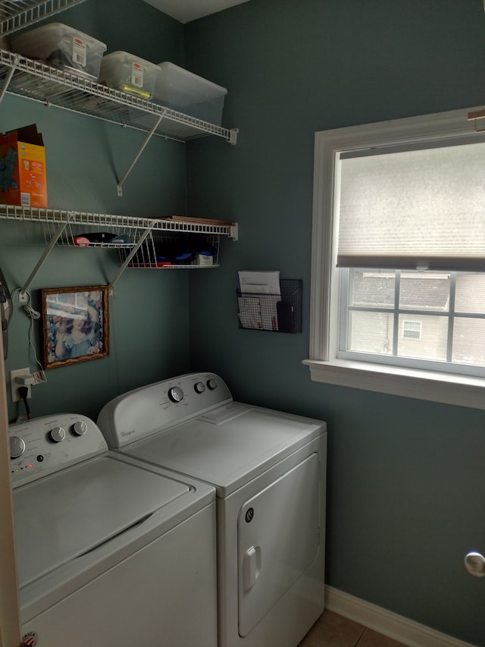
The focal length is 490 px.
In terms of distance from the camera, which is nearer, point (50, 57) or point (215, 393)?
point (50, 57)

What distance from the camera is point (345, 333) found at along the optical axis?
7.17ft

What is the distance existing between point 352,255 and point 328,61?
0.80m

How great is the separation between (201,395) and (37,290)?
33.3 inches

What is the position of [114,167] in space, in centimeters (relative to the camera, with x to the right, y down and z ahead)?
(-55, -68, 212)

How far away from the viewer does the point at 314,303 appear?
2.15 metres

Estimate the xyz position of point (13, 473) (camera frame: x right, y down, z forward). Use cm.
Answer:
(-71, 47, 151)

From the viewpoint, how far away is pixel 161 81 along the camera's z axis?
194 centimetres

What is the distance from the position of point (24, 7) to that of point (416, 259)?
1.52 m

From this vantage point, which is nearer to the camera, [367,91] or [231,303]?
[367,91]

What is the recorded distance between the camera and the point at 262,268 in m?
2.30

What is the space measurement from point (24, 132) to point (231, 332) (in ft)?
4.23

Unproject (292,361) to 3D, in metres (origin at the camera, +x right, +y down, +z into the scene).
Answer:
(0.23, 0.18, 2.26)

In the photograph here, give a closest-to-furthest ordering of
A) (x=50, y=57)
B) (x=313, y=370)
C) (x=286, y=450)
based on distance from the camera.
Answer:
(x=50, y=57) < (x=286, y=450) < (x=313, y=370)

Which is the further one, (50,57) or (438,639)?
(438,639)

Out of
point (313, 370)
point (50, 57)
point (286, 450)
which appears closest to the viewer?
point (50, 57)

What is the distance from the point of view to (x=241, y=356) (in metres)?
2.43

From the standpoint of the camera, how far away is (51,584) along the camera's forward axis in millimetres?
1085

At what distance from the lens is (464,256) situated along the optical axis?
180 centimetres

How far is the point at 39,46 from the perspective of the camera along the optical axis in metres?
1.53

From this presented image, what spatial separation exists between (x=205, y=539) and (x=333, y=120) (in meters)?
1.67

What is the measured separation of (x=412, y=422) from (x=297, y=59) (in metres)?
1.60

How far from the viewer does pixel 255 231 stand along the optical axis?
7.55ft
